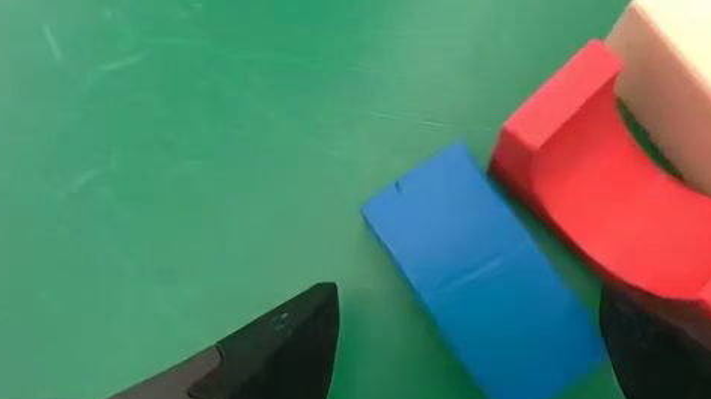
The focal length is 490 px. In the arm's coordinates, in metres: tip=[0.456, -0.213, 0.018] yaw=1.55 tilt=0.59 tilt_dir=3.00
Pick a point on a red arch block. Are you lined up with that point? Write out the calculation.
Red arch block: at (687, 246)
Where the gripper would land: (467, 312)
Error right in the image ≈ 0.047 m
Error up in the image ≈ 0.013 m
Image right, in the arm's axes = (cos(yaw), sin(yaw)) = (cos(1.55), sin(1.55)) = (0.021, 1.000)
Image up, in the arm's axes = (-sin(yaw), cos(yaw)) = (-1.000, 0.021)
Move = error right × image right + error up × image up = 0.047 × (0.021, 1.000) + 0.013 × (-1.000, 0.021) = (-0.012, 0.047) m
Target = tip + move = (0.456, -0.213) + (-0.012, 0.047) = (0.444, -0.166) m
Distance to move = √((-0.012)² + 0.047²) = 0.049 m
Lined up (within 0.02 m)? 0.049 ≥ 0.02, so no
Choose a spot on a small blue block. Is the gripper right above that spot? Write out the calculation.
Small blue block: at (511, 315)
Where the gripper would land: (467, 312)
Error right in the image ≈ 0.009 m
Error up in the image ≈ -0.001 m
Image right, in the arm's axes = (cos(yaw), sin(yaw)) = (cos(1.55), sin(1.55)) = (0.021, 1.000)
Image up, in the arm's axes = (-sin(yaw), cos(yaw)) = (-1.000, 0.021)
Move = error right × image right + error up × image up = 0.009 × (0.021, 1.000) + (-0.001) × (-1.000, 0.021) = (0.001, 0.009) m
Target = tip + move = (0.456, -0.213) + (0.001, 0.009) = (0.457, -0.204) m
Distance to move = √(0.001² + 0.009²) = 0.009 m
Lined up (within 0.02 m)? 0.009 < 0.02, so yes
